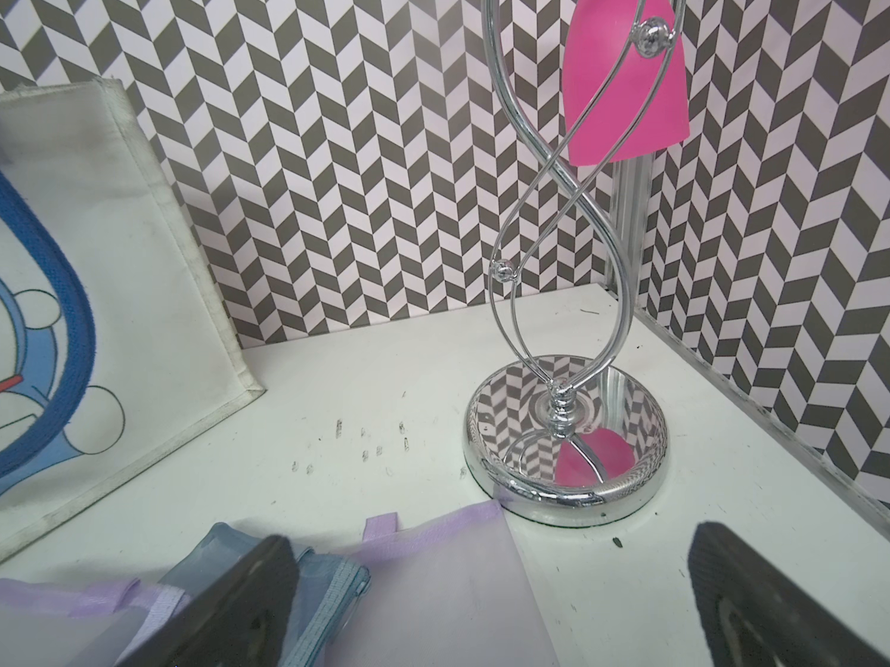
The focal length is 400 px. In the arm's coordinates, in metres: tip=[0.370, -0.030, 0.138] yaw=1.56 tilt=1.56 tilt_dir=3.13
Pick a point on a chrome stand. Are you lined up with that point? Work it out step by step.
Chrome stand: at (565, 447)
Spot straight below the gripper: below the image
Error right in the image ≈ 0.055 m
Error up in the image ≈ 0.143 m
Image right, in the arm's axes = (cos(yaw), sin(yaw)) = (cos(1.56), sin(1.56)) = (0.011, 1.000)
Image up, in the arm's axes = (-sin(yaw), cos(yaw)) = (-1.000, 0.011)
Move = error right × image right + error up × image up = 0.055 × (0.011, 1.000) + 0.143 × (-1.000, 0.011) = (-0.142, 0.057) m
New position = tip + move = (0.370, -0.030) + (-0.142, 0.057) = (0.228, 0.027) m
Length of the move = √((-0.142)² + 0.057²) = 0.153 m
Lined up (within 0.02 m)? 0.153 ≥ 0.02, so no
